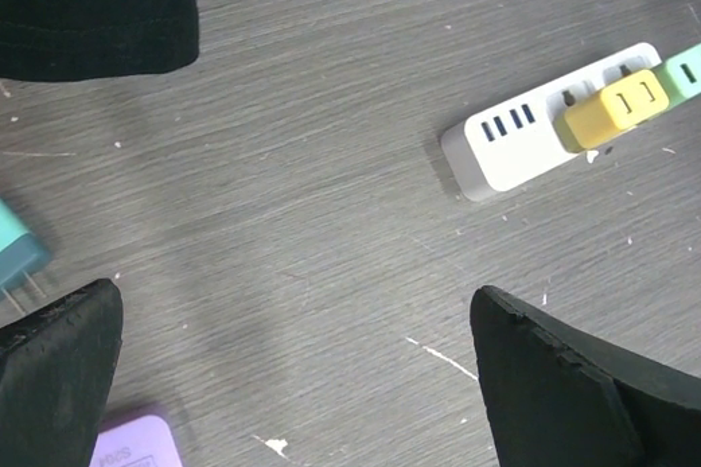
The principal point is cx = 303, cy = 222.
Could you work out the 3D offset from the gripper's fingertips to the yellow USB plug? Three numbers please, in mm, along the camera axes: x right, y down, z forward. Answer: (179, -84, 163)
